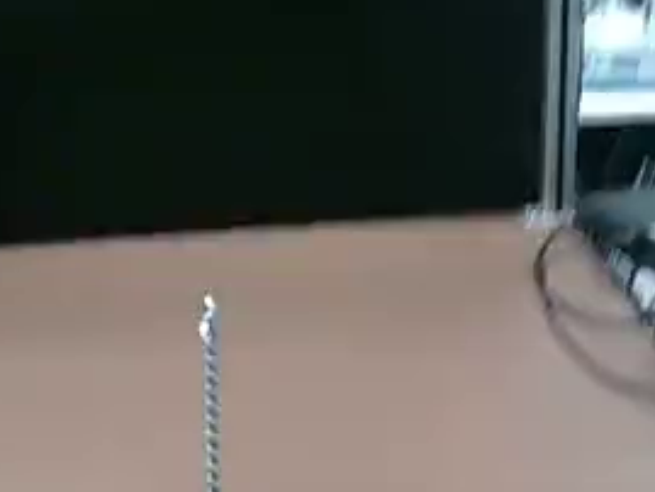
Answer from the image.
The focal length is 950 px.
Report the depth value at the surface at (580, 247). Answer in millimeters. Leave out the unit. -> 1254
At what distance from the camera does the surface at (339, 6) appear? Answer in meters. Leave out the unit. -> 1.289
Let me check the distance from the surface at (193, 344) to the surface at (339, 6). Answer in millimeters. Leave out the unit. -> 518
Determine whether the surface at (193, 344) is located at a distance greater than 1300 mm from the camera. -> Nope
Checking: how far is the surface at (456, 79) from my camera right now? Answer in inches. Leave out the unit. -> 52.0
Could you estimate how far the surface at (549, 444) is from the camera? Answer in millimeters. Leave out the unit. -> 821
